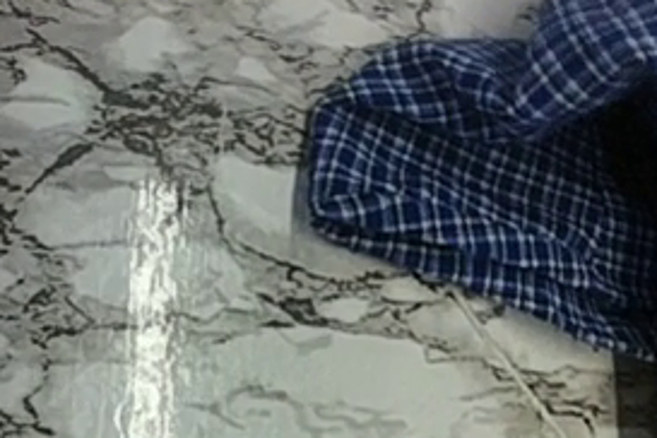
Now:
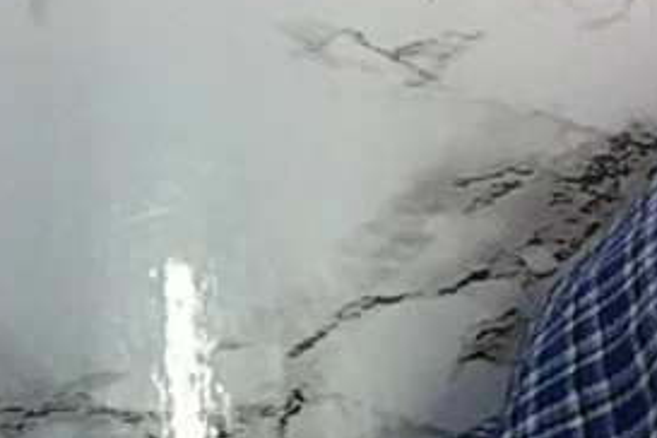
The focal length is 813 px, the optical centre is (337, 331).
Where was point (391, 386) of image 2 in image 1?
[478, 15]
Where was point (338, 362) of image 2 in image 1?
out of view
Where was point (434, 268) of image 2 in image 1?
out of view
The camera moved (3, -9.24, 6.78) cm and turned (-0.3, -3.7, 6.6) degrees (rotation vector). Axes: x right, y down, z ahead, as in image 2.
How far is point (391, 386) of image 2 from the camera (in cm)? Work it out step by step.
Same point in image 1: (478, 15)
Lens distortion: too large to triangulate
Depth ≈ 12.0 cm
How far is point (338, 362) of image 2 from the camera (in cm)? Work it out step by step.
Same point in image 1: out of view, so can't triangulate
Depth ≈ 11.8 cm
